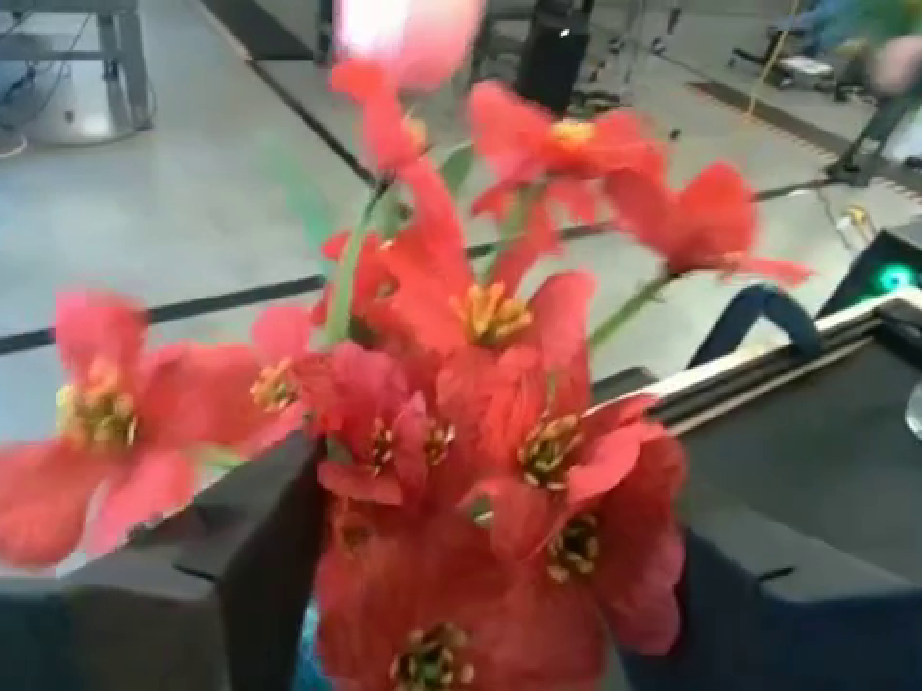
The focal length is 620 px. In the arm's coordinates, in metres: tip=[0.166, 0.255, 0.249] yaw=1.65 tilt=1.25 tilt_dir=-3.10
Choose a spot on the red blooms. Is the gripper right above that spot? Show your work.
Red blooms: pixel (490, 442)
Spot straight below the gripper: below the image
Gap right in the image ≈ 0.000 m
Gap up in the image ≈ -0.015 m (measured in the arm's xy plane; from this camera angle, the point appears above the landing spot)
Image right, in the arm's axes = (cos(yaw), sin(yaw)) = (cos(1.65), sin(1.65)) = (-0.079, 0.997)
Image up, in the arm's axes = (-sin(yaw), cos(yaw)) = (-0.997, -0.079)
Move = gap right * image right + gap up * image up = 0.000 * (-0.079, 0.997) + (-0.015) * (-0.997, -0.079) = (0.015, 0.001) m
Goal = tip + move = (0.166, 0.255) + (0.015, 0.001) = (0.181, 0.256) m
Distance to move = sqrt(0.015^2 + 0.001^2) = 0.015 m
Lined up (within 0.02 m)? 0.015 < 0.02, so yes
